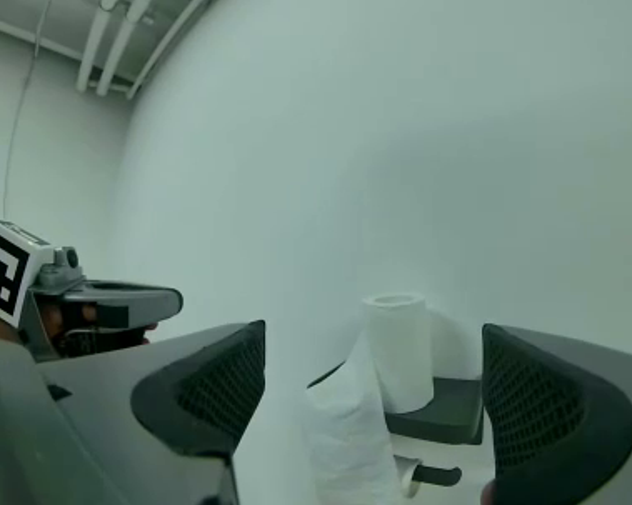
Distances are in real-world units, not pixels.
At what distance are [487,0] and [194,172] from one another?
2.470 ft

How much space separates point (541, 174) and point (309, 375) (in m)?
0.398

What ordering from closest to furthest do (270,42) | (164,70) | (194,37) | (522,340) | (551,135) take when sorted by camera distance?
(522,340) < (551,135) < (270,42) < (194,37) < (164,70)

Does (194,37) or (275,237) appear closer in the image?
(275,237)

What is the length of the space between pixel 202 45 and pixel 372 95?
0.979 meters

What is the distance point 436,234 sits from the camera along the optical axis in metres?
0.255

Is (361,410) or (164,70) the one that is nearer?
(361,410)

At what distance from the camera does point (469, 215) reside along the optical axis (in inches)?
9.04

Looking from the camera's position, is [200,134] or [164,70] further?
[164,70]

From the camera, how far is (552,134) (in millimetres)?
164

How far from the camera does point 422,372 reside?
0.707ft

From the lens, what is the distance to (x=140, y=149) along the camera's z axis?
3.877 ft

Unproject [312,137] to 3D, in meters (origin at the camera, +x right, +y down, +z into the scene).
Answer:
(-0.010, -0.183, 0.378)

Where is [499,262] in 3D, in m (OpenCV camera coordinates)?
(0.181, 0.017, 0.211)

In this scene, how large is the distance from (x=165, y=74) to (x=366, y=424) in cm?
171.3

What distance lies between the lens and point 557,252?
17.3cm

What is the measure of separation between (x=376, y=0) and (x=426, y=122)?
290mm

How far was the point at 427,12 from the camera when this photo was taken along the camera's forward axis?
24.2 centimetres

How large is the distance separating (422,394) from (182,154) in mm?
865

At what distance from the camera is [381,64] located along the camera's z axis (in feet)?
0.972

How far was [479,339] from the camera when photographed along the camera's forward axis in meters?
0.224

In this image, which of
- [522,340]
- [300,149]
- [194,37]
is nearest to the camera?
[522,340]

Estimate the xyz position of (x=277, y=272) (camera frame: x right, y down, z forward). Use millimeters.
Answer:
(-62, 33, 419)
